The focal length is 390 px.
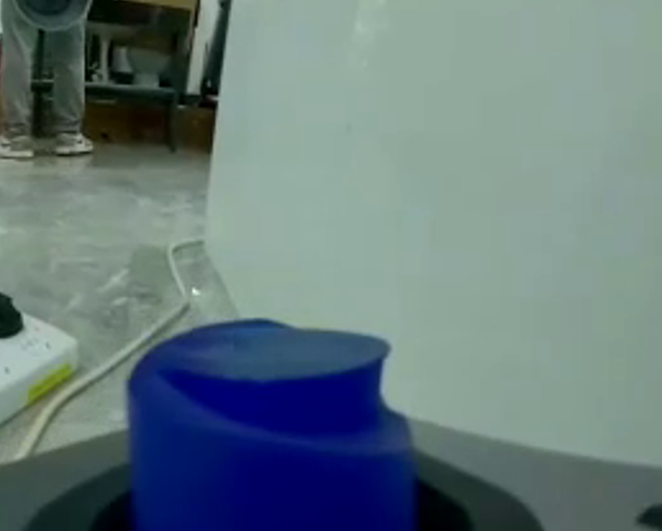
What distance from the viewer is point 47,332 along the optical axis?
27.9 centimetres

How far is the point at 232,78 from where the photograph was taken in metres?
0.50

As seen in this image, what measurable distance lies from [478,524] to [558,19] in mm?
142

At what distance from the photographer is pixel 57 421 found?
236 millimetres

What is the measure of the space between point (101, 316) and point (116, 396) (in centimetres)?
13.4

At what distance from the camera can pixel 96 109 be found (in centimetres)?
213.7

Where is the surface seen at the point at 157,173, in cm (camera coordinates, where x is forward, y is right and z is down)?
(130.5, -63.6, -33.5)

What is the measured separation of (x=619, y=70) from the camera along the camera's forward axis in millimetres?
92

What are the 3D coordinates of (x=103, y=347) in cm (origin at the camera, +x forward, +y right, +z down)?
(33.0, -21.2, 8.4)

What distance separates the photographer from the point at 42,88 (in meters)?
1.77

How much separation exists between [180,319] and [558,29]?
1.349 ft

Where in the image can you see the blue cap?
(268, 457)

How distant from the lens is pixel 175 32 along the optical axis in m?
1.89

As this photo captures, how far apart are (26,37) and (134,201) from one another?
0.90 metres

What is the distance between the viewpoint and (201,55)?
259.7 cm
